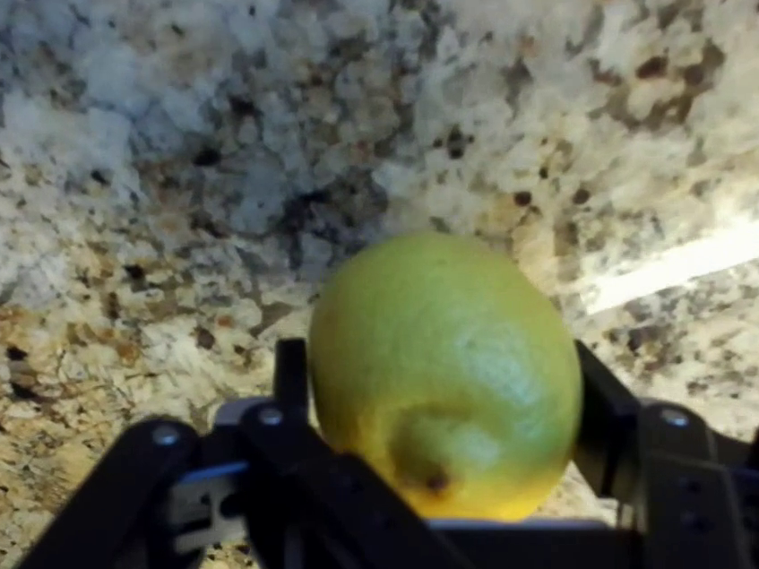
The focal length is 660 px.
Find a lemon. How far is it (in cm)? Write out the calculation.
Pixel: (440, 343)
Endpoints: (310, 370), (581, 381)
Size in the image = √((581 - 310)² + (381 - 370)²) = 271 px
Physical size ≈ 5.8 cm
Distance from the camera = focal length × physical size / size in the image = 660 × 5.8 / 271 = 14.1 cm
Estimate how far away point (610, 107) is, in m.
0.158
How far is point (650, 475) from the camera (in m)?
0.100
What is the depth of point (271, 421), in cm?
11.5
